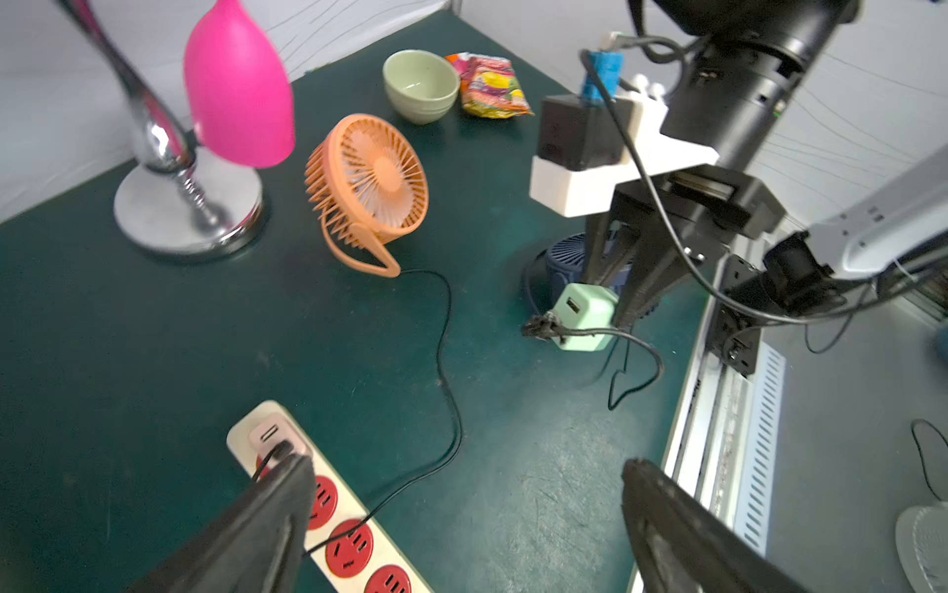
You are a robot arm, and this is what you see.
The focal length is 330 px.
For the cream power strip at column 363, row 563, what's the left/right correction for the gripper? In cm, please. Estimate: 8.3 cm left.
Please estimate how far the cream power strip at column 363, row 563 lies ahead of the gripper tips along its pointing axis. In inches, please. The cream power strip at column 363, row 563 is 3.1 in ahead.
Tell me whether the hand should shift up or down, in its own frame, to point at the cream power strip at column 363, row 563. Move down.
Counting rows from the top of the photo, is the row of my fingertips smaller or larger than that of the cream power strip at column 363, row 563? The row number is smaller for the fingertips.
